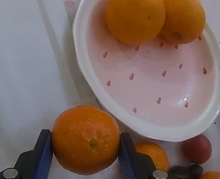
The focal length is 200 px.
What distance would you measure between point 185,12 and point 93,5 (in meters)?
0.101

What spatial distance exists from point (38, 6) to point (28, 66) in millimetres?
66

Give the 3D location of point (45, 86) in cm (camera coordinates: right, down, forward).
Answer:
(-5.6, -0.3, 16.4)

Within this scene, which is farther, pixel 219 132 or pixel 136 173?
pixel 219 132

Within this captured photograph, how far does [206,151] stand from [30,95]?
19.2 cm

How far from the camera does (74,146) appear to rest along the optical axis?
101mm

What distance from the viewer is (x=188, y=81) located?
0.768 feet

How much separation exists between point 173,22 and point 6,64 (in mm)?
173

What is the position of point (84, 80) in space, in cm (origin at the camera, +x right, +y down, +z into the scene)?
(-2.3, -0.8, 17.9)

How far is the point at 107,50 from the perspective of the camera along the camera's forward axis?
0.205 metres

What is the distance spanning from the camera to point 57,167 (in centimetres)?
15.3

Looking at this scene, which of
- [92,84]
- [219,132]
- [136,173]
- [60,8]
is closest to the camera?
[136,173]

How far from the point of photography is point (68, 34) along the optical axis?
0.183m

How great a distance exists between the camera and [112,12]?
0.181 m

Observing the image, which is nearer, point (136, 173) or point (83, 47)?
point (136, 173)

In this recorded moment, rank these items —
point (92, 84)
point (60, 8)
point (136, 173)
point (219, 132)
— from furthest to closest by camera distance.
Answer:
point (219, 132), point (60, 8), point (92, 84), point (136, 173)

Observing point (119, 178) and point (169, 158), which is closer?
point (119, 178)

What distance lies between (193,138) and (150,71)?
0.294ft

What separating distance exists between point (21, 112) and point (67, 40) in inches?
3.15

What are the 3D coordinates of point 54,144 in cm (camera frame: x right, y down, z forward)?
(-3.1, 3.1, 10.6)

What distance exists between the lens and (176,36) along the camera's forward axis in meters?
0.212

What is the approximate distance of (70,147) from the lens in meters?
0.102

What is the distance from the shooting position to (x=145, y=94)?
211mm
